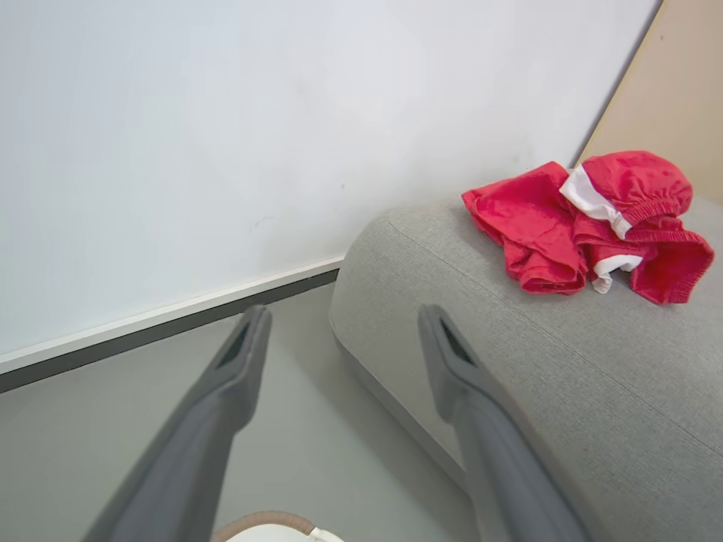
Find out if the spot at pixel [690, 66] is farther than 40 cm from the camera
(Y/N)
Y
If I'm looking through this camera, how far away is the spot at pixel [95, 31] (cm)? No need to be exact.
38 cm
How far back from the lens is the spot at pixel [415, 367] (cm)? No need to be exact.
50 cm
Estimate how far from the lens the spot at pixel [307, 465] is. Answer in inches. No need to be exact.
21 in
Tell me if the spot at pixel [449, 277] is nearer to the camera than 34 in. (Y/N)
Y
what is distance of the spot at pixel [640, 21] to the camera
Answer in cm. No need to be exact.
114 cm
